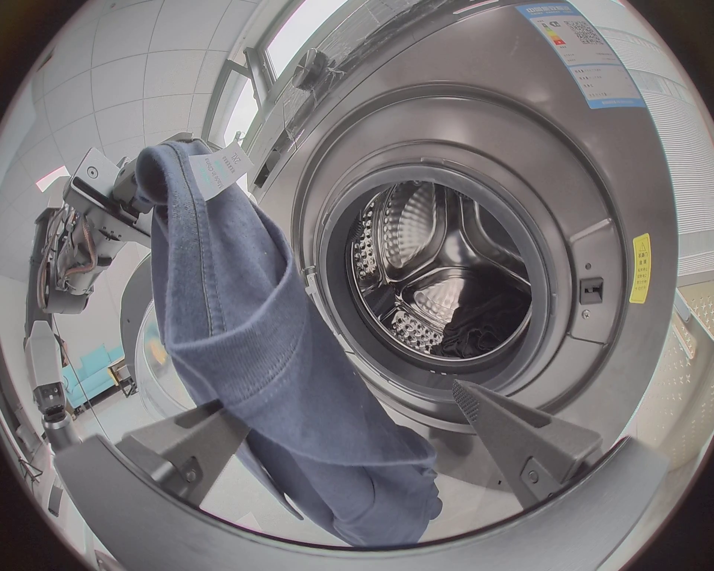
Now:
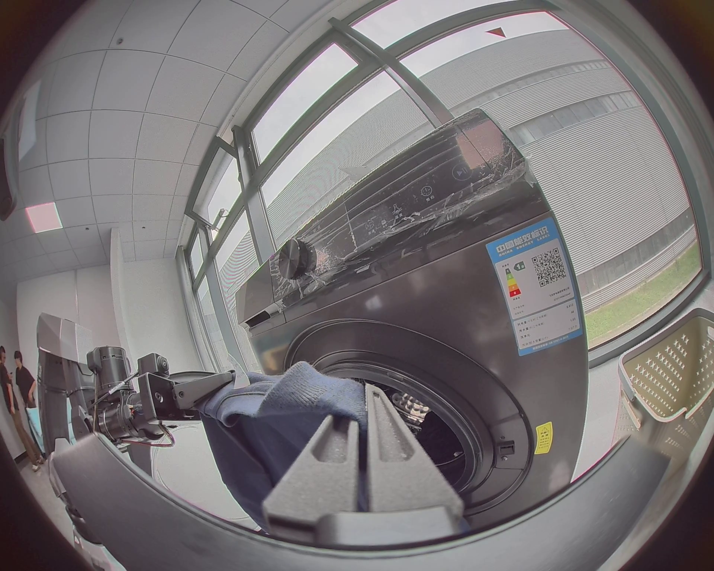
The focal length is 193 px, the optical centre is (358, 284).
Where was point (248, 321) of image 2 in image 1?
[257, 180]
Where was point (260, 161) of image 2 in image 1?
[276, 76]
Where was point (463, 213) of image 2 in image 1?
out of view
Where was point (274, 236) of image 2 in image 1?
hidden
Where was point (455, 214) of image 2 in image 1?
out of view
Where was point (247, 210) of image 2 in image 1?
[265, 125]
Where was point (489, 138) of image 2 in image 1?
out of view
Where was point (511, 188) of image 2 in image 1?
out of view
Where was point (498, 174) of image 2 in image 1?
out of view
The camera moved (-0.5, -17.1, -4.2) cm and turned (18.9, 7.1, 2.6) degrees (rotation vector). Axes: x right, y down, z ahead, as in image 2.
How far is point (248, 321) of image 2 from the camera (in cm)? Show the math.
Match in image 1: (257, 180)
Lens distortion: too large to triangulate
Depth ≈ 40.0 cm
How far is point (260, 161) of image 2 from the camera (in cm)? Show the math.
Match in image 1: (276, 76)
Lens distortion: too large to triangulate
Depth ≈ 154.3 cm
